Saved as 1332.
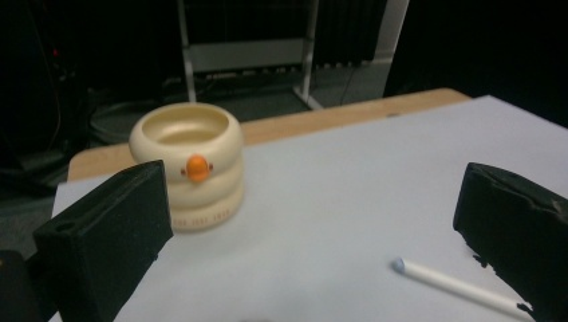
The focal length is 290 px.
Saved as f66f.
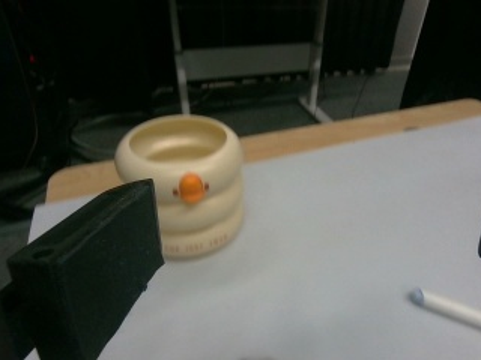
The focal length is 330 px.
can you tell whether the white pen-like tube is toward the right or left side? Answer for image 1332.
Right.
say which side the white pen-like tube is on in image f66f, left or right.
Right.
